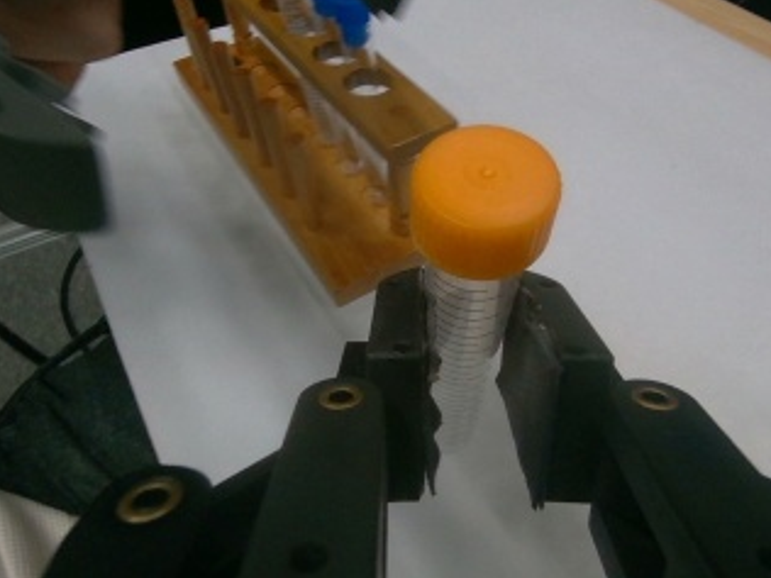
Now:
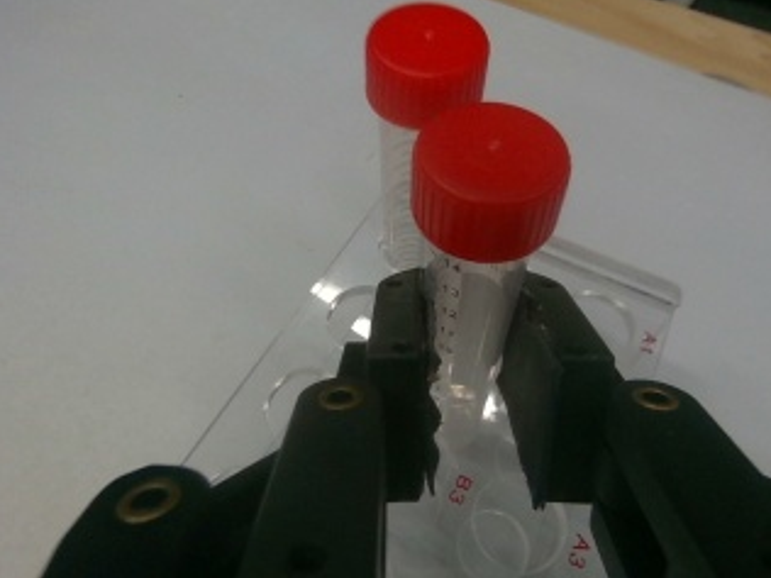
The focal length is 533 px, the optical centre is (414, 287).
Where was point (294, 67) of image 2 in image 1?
[767, 168]
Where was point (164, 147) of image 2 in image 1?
[666, 205]
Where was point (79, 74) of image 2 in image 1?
[587, 125]
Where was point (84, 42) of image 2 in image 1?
[586, 100]
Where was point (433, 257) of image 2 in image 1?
moved
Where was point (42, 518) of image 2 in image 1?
hidden
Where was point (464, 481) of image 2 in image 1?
moved
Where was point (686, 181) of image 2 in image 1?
out of view
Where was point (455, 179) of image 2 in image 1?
moved
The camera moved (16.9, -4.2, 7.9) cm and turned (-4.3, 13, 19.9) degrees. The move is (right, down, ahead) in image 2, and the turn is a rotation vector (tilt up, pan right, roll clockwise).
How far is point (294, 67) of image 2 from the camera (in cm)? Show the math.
In image 1: (767, 168)
Lens distortion: small
Corrected for the turn = (767, 168) rotated by (4.3, -13, -19.9) degrees = (561, 55)
Disparity in x = 561 - 294 = 267 px
Pixels from centre = 561 - 414 = 147 px
Depth = (focal length × move right - pixels from centre × move ahead) / disparity = (533 × 16.9 - 147 × 7.9) / 267 = (9007.7 - 1161.3) / 267 = 7846.4 / 267 = 29.4 cm
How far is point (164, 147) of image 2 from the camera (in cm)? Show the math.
In image 1: (666, 205)
Lens distortion: small
Corrected for the turn = (666, 205) rotated by (4.3, -13, -19.9) degrees = (489, 114)
Disparity in x = 489 - 164 = 325 px
Pixels from centre = 489 - 414 = 75 px
Depth = (focal length × move right - pixels from centre × move ahead) / disparity = (533 × 16.9 - 75 × 7.9) / 325 = (9007.7 - 592.5) / 325 = 8415.2 / 325 = 25.9 cm
